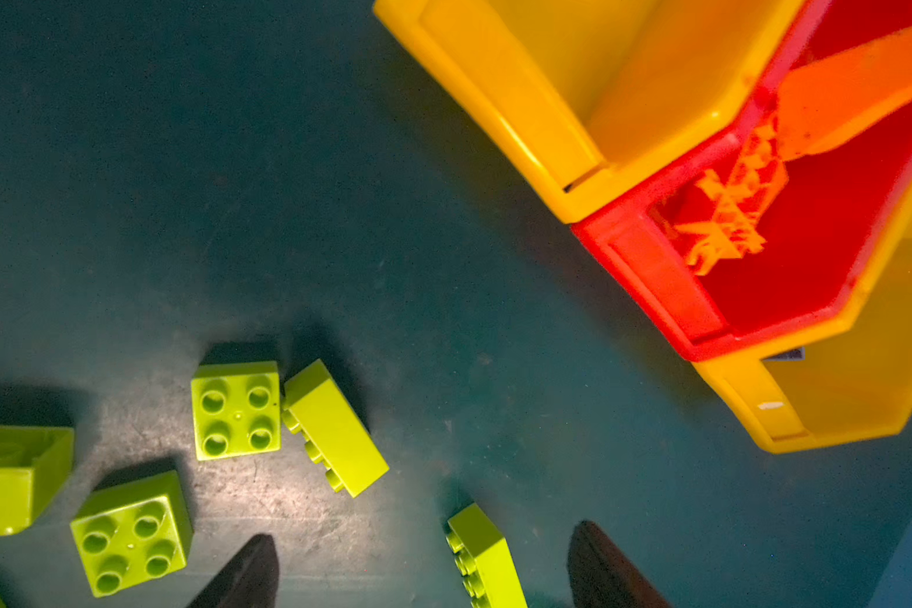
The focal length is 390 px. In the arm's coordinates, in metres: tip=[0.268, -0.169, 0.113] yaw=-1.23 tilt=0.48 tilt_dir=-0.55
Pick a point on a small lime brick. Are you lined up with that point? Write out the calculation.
Small lime brick: at (129, 527)
Going straight down, the gripper lands at: (346, 418)
Offset right in the image: about -0.081 m
Offset up in the image: about -0.033 m
Image right, in the arm's axes = (cos(yaw), sin(yaw)) = (cos(-1.23), sin(-1.23)) = (0.334, -0.942)
Image up, in the arm's axes = (-sin(yaw), cos(yaw)) = (0.942, 0.334)
Move = offset right * image right + offset up * image up = -0.081 * (0.334, -0.942) + (-0.033) * (0.942, 0.334) = (-0.058, 0.065) m
Target = tip + move = (0.268, -0.169) + (-0.058, 0.065) = (0.210, -0.104) m
Distance to move = sqrt((-0.058)^2 + 0.065^2) = 0.087 m
Lined up (within 0.02 m)? 0.087 >= 0.02, so no
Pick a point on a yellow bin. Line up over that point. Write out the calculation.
Yellow bin: at (599, 48)
Going straight down, the gripper lands at: (346, 418)
Offset right in the image: about 0.143 m
Offset up in the image: about 0.158 m
Image right, in the arm's axes = (cos(yaw), sin(yaw)) = (cos(-1.23), sin(-1.23)) = (0.334, -0.942)
Image up, in the arm's axes = (-sin(yaw), cos(yaw)) = (0.942, 0.334)
Move = offset right * image right + offset up * image up = 0.143 * (0.334, -0.942) + 0.158 * (0.942, 0.334) = (0.197, -0.082) m
Target = tip + move = (0.268, -0.169) + (0.197, -0.082) = (0.465, -0.251) m
Distance to move = sqrt(0.197^2 + (-0.082)^2) = 0.213 m
Lined up before the move (within 0.02 m)? 0.213 >= 0.02, so no
